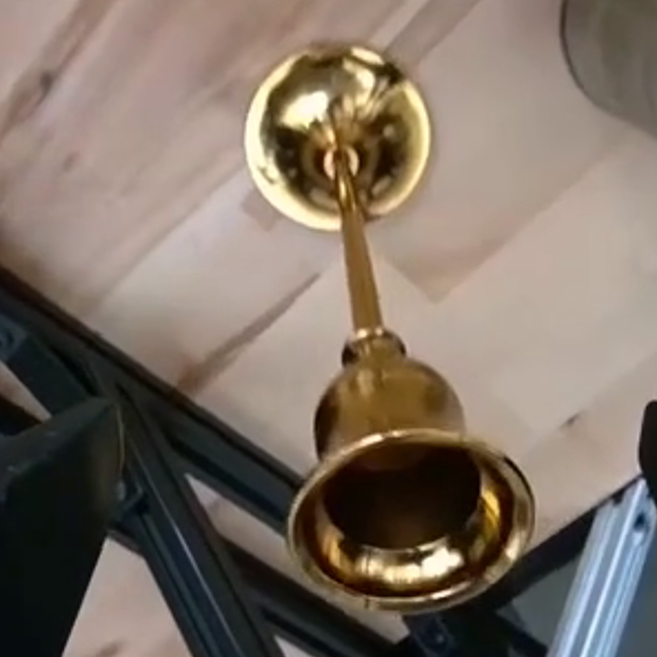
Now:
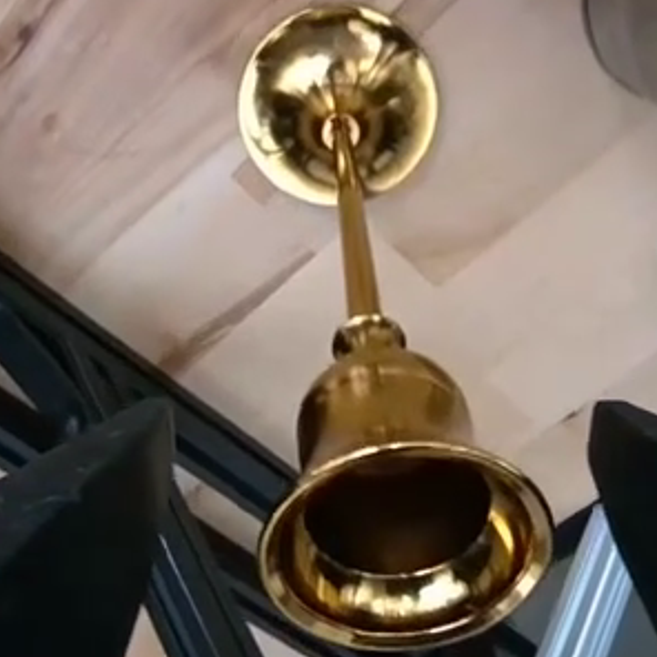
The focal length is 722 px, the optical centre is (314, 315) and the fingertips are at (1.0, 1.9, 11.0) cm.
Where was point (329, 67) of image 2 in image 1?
[328, 103]
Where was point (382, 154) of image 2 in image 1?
[381, 180]
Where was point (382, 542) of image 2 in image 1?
[390, 521]
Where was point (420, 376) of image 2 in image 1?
[419, 377]
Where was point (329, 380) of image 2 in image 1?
[339, 385]
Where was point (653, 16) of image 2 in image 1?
[623, 47]
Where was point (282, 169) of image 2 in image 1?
[287, 197]
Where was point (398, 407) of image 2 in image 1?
[400, 403]
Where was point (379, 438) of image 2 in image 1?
[383, 427]
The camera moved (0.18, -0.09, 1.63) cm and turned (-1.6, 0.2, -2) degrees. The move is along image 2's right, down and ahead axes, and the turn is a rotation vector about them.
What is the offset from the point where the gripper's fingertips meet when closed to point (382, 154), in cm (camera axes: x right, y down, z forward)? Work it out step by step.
Match in image 1: (381, 180)
Lens distortion: small
Without the rotation = (381, 180) rotated by (1.6, -0.2, 2) degrees = (384, 161)
Shift in y = 161 - 154 = 7 px, too small to triangulate
Depth ≈ 24.4 cm
Right of the camera = (x - centre x) * depth / focal length = (382 - 314) * 24.4 / 722 = 2.3 cm
Down from the camera = (y - centre y) * depth / focal length = (154 - 315) * 24.4 / 722 = -5.4 cm
Offset = (right, down, depth) - fingertips = (2.3, -5.4, 24.4) - (1.0, 1.9, 11.0) = (1.3, -7.3, 13.4) cm
Would the fingertips close on that exact spot? no
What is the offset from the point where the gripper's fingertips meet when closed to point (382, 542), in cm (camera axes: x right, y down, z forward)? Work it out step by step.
Match in image 1: (390, 521)
Lens distortion: small
Without the rotation = (390, 521) rotated by (1.6, -0.2, 2) degrees = (380, 502)
Shift in y = 502 - 542 = -40 px
Pixels from centre = 502 - 315 = 187 px
Depth = (focal length * move down - pixels from centre * move ahead) / shift = (722 * (-0.09) - 187 * 1.63) / (-40) = (-64.98 - 304.81) / (-40) = -369.79 / (-40) = 9.2 cm
Right of the camera = (x - centre x) * depth / focal length = (382 - 314) * 9.2 / 722 = 0.9 cm
Down from the camera = (y - centre y) * depth / focal length = (542 - 315) * 9.2 / 722 = 2.9 cm
Offset = (right, down, depth) - fingertips = (0.9, 2.9, 9.2) - (1.0, 1.9, 11.0) = (-0.1, 1.0, -1.8) cm
Would the fingertips close on that exact spot? yes
